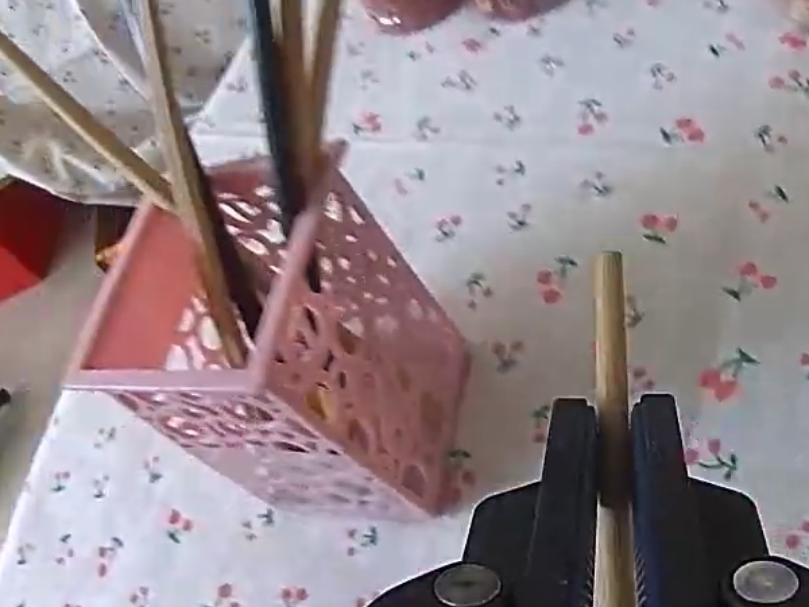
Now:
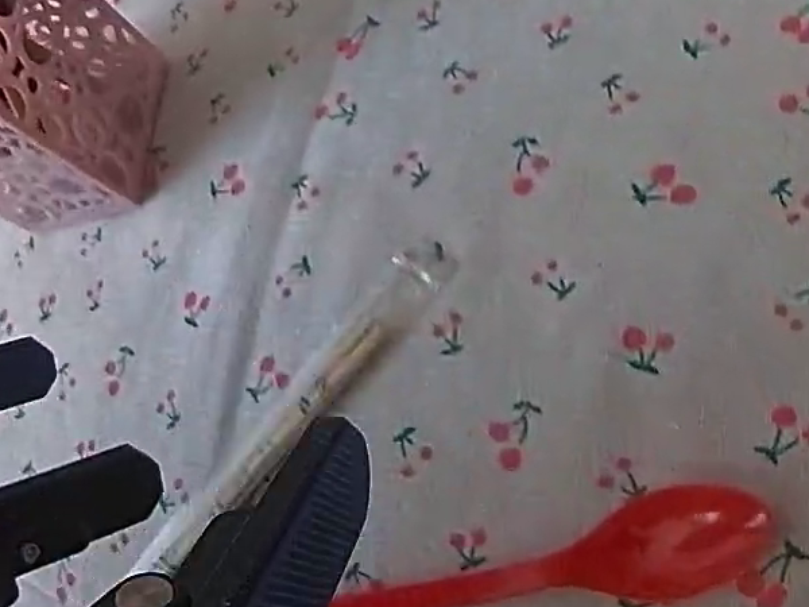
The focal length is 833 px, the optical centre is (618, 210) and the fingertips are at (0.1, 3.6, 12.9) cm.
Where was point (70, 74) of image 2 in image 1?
[379, 367]
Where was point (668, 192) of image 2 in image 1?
out of view
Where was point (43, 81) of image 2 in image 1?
[352, 376]
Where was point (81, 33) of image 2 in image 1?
[394, 316]
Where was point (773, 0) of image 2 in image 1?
out of view
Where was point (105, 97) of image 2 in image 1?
[411, 393]
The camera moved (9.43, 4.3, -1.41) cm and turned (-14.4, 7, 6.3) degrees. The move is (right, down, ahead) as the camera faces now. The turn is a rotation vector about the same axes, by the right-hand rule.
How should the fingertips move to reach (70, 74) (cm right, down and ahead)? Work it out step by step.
In image 1: (379, 367)
Lens distortion: too large to triangulate
Depth ≈ 23.9 cm
Right of the camera ≈ -18.9 cm
Down from the camera ≈ -4.7 cm
From the fingertips = (right, down, depth) − fingertips = (-18.9, -4.7, 23.9) − (0.1, 3.6, 12.9) = (-19.0, -8.3, 11.0) cm
Would closing now pinch that exact spot? no
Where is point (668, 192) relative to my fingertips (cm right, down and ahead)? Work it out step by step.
In image 1: out of view, so can't triangulate
Depth ≈ 22.4 cm
Right of the camera = (x − centre x) × depth / focal length = (668 − 618) × 22.4 / 833 = 1.3 cm
Down from the camera = (y − centre y) × depth / focal length = (192 − 210) × 22.4 / 833 = -0.5 cm
From the fingertips = (right, down, depth) − fingertips = (1.3, -0.5, 22.4) − (0.1, 3.6, 12.9) = (1.2, -4.1, 9.5) cm
Would closing now pinch that exact spot? no
